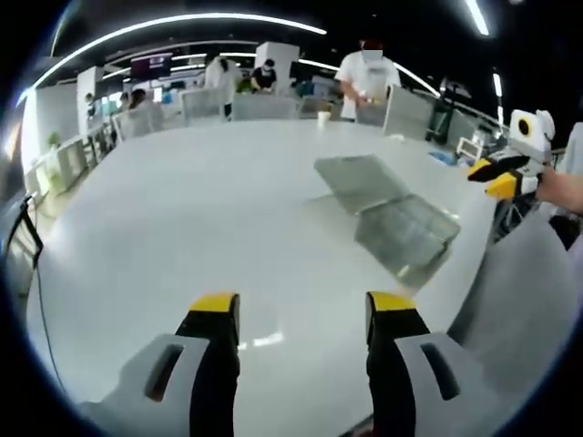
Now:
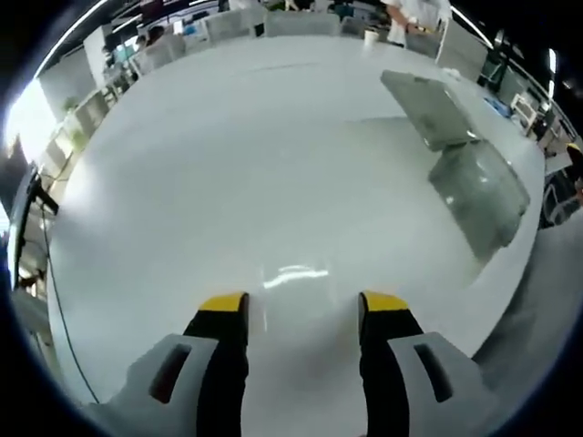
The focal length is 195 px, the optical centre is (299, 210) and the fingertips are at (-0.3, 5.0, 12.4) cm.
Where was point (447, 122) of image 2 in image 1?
[375, 190]
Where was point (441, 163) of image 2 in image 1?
[363, 225]
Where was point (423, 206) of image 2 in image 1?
[354, 263]
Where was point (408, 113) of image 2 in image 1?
[335, 191]
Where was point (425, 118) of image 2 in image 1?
[353, 192]
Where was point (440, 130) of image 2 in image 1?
[366, 199]
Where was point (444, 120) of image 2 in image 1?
[372, 189]
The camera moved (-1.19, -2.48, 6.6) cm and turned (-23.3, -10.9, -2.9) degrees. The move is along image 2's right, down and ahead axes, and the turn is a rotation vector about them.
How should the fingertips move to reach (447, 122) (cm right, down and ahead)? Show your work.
Match in image 1: (375, 190)
Lens distortion: too large to triangulate
Depth by eye: about 18.2 cm
Right of the camera: about 19.8 cm
Down from the camera: about -11.8 cm
From the fingertips = (right, down, depth) - fingertips = (19.8, -11.8, 18.2) - (-0.3, 5.0, 12.4) = (20.1, -16.8, 5.8) cm
Would closing now pinch that exact spot? no
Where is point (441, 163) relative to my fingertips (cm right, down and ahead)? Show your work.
Match in image 1: (363, 225)
Lens distortion: too large to triangulate
Depth by eye: about 15.5 cm
Right of the camera: about 14.5 cm
Down from the camera: about -4.8 cm
From the fingertips = (right, down, depth) - fingertips = (14.5, -4.8, 15.5) - (-0.3, 5.0, 12.4) = (14.8, -9.8, 3.1) cm
Would closing now pinch that exact spot? no
